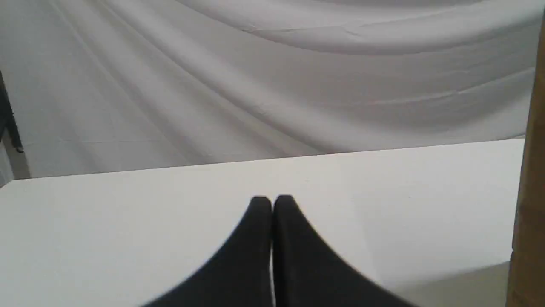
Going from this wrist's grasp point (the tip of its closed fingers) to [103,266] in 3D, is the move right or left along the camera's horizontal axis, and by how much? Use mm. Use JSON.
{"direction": "left", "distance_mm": 204}

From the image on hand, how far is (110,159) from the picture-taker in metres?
1.30

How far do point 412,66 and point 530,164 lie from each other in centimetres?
97.9

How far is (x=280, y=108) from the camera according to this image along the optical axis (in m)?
1.25

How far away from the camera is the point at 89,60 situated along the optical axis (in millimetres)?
1184

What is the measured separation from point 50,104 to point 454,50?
1273 millimetres

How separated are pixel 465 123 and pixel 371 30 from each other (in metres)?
0.49

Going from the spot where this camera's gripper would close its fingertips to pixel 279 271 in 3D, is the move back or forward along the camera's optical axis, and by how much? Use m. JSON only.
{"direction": "back", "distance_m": 0.031}

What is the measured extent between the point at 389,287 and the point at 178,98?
97.1cm

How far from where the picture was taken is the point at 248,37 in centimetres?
113.8

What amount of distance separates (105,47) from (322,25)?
0.66 m

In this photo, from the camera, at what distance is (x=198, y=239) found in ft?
1.65

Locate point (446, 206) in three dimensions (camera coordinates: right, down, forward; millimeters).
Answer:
(237, 100, 514)

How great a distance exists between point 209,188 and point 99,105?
2.526 feet

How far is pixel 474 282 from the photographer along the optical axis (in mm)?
385

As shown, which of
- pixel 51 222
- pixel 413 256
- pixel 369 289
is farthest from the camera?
pixel 51 222

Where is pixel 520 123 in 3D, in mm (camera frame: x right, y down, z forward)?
(881, -25, 1347)

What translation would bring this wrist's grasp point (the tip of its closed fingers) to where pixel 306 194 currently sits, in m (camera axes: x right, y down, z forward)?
(0.057, 0.067, 0.459)

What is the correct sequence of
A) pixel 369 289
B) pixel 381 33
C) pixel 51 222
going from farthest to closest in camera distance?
pixel 381 33 → pixel 51 222 → pixel 369 289

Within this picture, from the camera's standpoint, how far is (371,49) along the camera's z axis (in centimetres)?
115.9

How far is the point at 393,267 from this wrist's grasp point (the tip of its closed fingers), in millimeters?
345

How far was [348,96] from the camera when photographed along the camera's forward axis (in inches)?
48.59

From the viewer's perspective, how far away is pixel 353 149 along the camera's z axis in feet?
4.36

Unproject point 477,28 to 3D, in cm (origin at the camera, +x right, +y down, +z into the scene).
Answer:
(61.7, -30.2, 114.2)

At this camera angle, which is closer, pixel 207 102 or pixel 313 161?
pixel 313 161

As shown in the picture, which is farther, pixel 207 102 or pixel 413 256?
pixel 207 102

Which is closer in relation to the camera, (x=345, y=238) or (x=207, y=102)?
(x=345, y=238)
